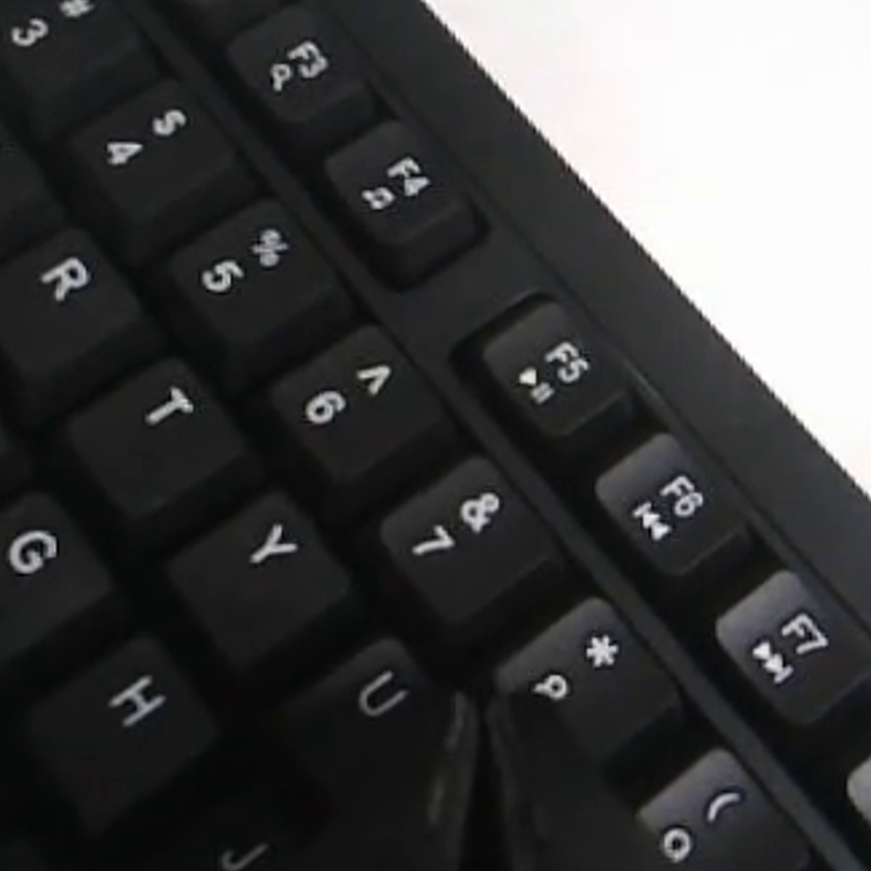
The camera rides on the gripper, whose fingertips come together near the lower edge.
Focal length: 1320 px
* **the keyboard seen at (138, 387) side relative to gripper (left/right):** Left
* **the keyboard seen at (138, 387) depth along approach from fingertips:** 3.3 centimetres
